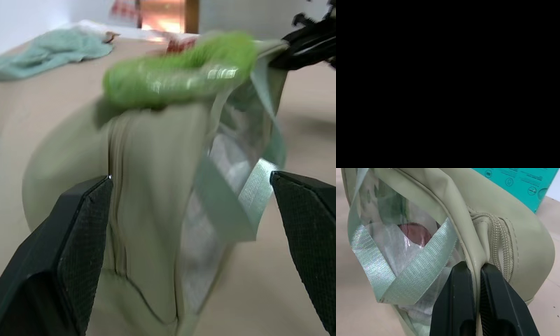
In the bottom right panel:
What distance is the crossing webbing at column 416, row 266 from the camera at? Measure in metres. The camera is separated from the crossing webbing at column 416, row 266 by 0.111 metres.
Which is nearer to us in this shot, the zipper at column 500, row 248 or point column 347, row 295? The zipper at column 500, row 248 and point column 347, row 295 differ in depth, and the closer of them is the zipper at column 500, row 248.
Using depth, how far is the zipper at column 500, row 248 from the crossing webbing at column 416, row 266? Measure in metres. The zipper at column 500, row 248 and the crossing webbing at column 416, row 266 sit about 0.053 metres from each other.
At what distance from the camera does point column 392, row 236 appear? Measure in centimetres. In camera coordinates, point column 392, row 236 has a depth of 19.7 centimetres.
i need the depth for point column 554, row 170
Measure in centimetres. Seen from the camera, point column 554, row 170 lies at a depth of 33.1 centimetres.
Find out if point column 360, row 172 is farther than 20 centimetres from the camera no
